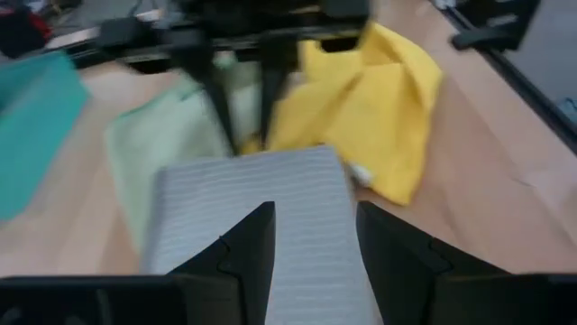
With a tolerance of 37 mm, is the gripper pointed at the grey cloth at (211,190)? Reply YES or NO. NO.
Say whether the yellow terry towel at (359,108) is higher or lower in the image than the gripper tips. Higher.
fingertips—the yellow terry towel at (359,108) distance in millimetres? 179 mm.
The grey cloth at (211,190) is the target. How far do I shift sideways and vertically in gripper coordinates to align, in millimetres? 76 mm left, 46 mm down.
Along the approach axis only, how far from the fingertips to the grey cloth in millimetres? 123 mm.
